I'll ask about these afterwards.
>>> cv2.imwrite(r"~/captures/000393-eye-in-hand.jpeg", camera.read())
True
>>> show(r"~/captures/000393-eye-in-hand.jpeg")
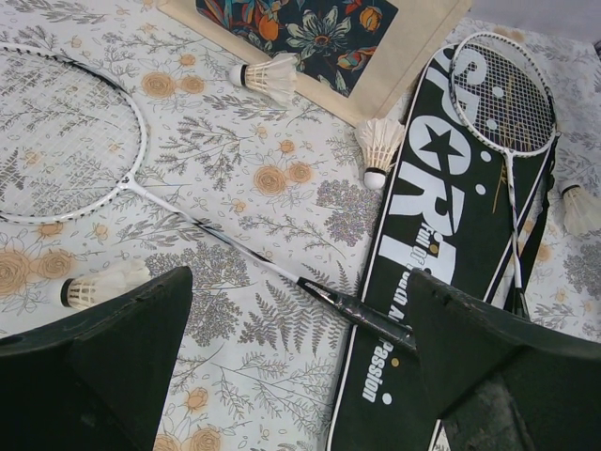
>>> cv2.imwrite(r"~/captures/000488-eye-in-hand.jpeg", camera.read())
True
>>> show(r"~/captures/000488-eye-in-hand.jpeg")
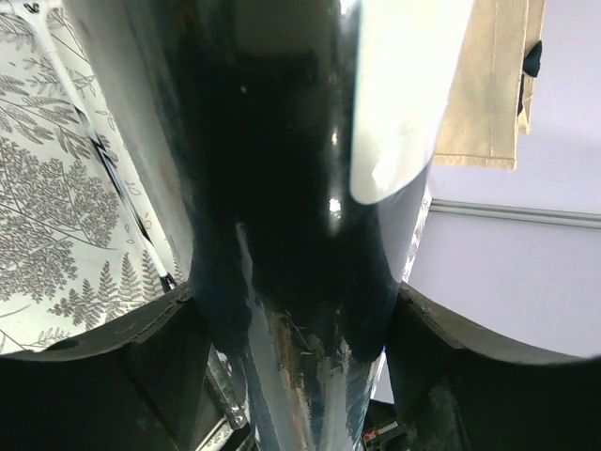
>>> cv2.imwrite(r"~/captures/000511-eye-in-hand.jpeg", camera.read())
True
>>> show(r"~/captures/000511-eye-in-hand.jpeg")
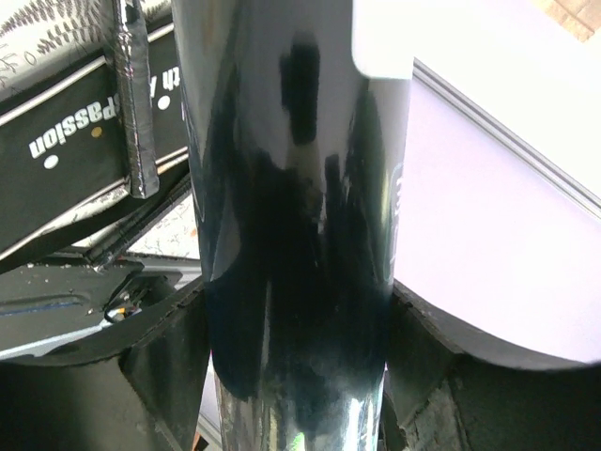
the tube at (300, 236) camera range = 8.4 cm
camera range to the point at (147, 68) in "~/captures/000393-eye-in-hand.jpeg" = 45.3 cm
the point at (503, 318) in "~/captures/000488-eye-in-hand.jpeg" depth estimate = 85.9 cm
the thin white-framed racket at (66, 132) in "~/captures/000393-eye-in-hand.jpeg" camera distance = 39.7 cm
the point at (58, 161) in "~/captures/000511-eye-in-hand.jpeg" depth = 26.0 cm
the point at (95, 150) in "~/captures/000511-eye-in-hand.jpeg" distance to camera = 28.4 cm
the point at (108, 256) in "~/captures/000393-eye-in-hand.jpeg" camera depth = 36.5 cm
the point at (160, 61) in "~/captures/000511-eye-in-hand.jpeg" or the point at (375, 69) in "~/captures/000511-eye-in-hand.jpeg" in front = the point at (375, 69) in "~/captures/000511-eye-in-hand.jpeg"
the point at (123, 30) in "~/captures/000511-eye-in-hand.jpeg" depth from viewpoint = 20.9 cm
